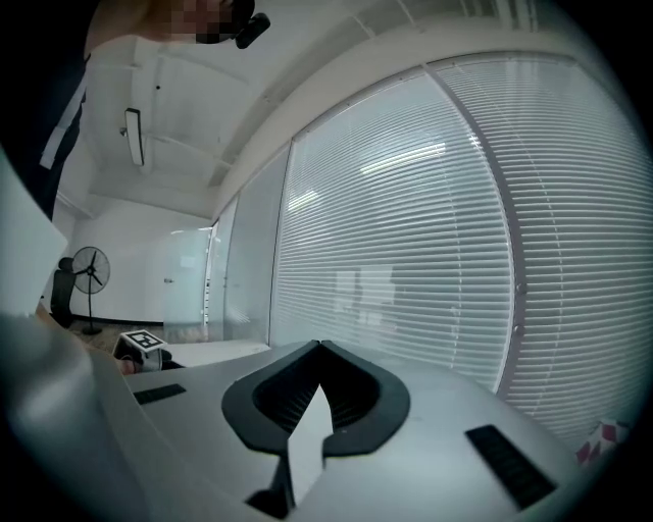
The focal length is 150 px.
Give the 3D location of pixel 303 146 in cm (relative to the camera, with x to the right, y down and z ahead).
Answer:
(-15.4, -78.3, 88.1)

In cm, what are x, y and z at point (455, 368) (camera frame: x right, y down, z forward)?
(35.4, 29.0, 29.9)

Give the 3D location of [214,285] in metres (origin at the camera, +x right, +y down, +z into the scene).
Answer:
(-1.562, 0.318, 1.870)

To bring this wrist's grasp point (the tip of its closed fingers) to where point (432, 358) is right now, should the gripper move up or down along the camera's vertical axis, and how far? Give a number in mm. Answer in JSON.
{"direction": "down", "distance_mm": 218}

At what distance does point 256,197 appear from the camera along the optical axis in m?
1.227

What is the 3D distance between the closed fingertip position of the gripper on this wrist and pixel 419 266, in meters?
0.415

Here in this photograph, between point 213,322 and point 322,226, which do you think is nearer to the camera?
point 322,226

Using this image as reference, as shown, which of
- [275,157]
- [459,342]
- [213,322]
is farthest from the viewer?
[213,322]

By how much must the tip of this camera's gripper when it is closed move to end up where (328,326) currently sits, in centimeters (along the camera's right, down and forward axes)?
(1.3, 20.1, 48.4)

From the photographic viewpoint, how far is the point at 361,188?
565mm

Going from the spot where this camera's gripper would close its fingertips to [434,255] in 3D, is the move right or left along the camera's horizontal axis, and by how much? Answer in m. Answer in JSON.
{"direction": "right", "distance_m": 0.313}

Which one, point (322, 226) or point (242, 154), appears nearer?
point (322, 226)

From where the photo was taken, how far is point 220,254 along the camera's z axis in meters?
1.784

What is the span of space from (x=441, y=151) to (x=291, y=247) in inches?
30.17

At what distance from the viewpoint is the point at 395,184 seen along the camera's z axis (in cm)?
47.9

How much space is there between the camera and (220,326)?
1532 millimetres

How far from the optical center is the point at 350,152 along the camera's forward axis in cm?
62.1

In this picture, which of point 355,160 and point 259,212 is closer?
point 355,160

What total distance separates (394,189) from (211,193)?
12.063ft

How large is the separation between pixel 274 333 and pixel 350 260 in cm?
61.7

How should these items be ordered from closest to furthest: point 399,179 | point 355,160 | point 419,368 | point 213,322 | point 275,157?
point 419,368 < point 399,179 < point 355,160 < point 275,157 < point 213,322

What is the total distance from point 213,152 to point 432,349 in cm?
332.1

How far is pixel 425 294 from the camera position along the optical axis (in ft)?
1.276

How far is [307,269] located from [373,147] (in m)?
0.613

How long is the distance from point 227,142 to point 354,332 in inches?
115.30

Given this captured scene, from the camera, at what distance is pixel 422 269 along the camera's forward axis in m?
0.403

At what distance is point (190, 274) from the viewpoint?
2290 millimetres
